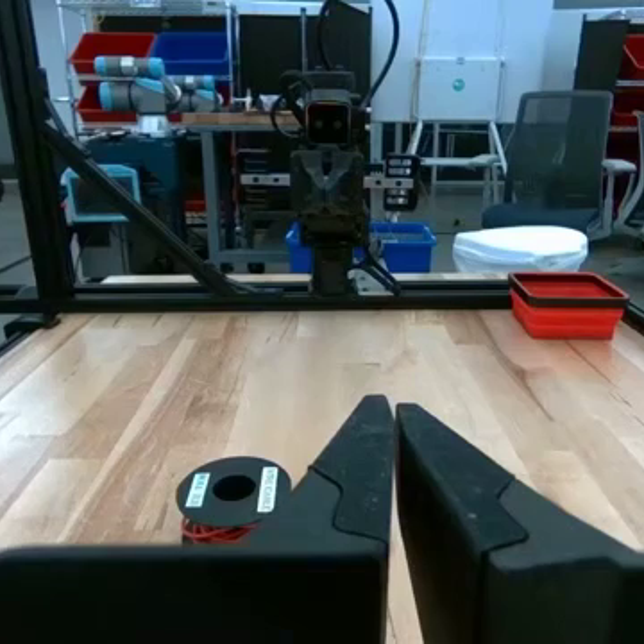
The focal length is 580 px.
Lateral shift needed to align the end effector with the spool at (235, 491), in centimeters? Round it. left 7cm
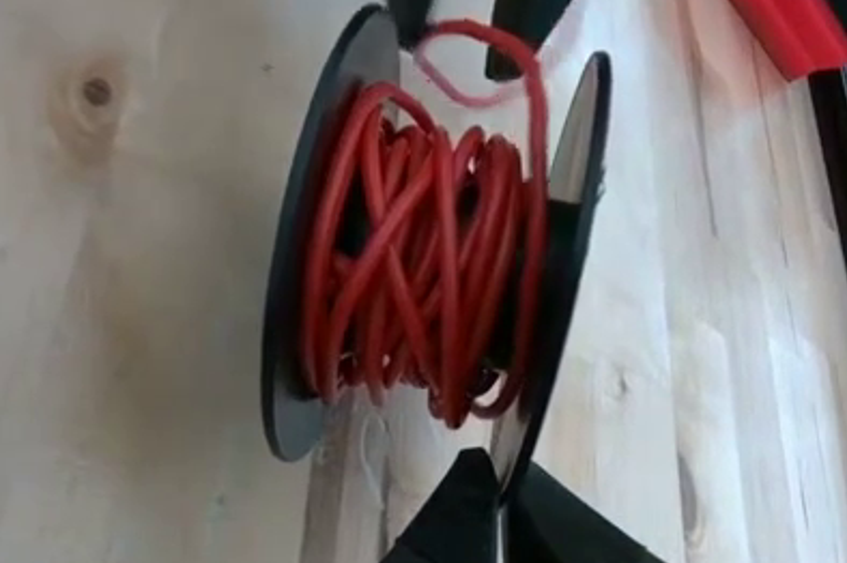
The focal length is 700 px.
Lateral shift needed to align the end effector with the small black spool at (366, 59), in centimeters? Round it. left 2cm
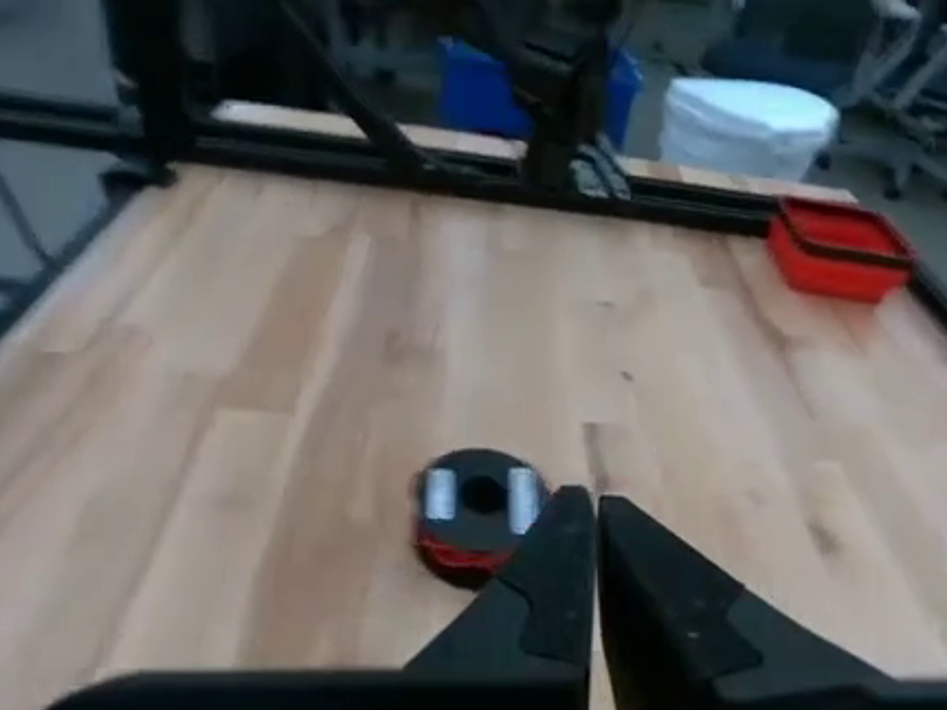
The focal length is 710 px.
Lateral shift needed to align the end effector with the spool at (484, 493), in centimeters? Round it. left 3cm
